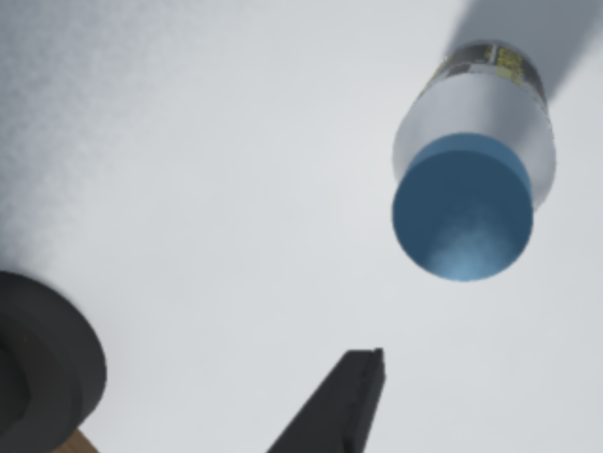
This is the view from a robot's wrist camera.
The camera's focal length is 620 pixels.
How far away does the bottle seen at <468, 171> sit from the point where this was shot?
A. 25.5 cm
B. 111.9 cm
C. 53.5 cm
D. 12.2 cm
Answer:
D
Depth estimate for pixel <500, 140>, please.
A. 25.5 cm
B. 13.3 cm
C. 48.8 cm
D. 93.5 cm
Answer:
B
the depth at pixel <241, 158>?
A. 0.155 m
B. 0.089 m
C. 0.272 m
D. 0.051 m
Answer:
C
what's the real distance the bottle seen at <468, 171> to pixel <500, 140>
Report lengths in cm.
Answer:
1.8 cm
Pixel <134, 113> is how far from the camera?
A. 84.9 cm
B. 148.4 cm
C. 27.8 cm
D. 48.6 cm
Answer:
C
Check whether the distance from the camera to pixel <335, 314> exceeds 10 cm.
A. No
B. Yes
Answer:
B
